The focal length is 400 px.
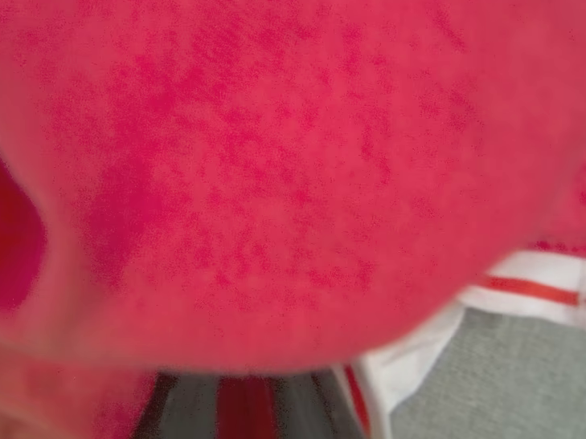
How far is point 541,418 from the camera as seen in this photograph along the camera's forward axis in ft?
0.448

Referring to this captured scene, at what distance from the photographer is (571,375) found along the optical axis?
0.141m

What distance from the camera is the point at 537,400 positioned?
0.137 m

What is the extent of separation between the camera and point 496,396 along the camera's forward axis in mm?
133

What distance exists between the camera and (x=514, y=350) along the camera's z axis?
0.136 meters

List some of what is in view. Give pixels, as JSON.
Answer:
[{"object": "garment", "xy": [245, 126]}]
